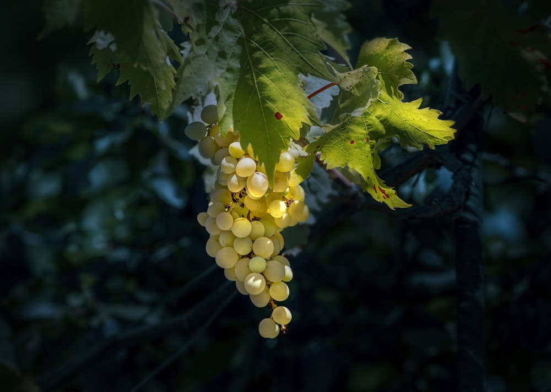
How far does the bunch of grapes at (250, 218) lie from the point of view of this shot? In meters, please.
0.632 meters
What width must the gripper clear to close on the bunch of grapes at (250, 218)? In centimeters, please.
7.8 centimeters
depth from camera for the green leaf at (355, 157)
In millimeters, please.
630 millimeters
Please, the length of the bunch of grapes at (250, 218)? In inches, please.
7.3 inches
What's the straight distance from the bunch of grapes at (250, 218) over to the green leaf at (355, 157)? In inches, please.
3.8 inches
